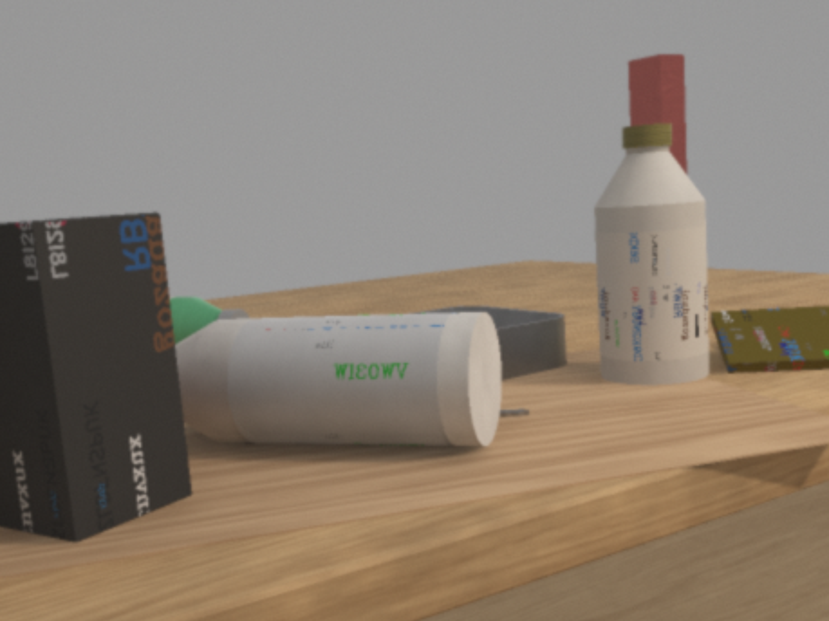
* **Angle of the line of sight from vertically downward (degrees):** 83 deg
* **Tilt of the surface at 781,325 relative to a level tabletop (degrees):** 19 deg
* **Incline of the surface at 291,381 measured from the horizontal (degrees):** 79 deg
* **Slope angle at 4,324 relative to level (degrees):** 90 deg
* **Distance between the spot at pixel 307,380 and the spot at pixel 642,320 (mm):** 220 millimeters
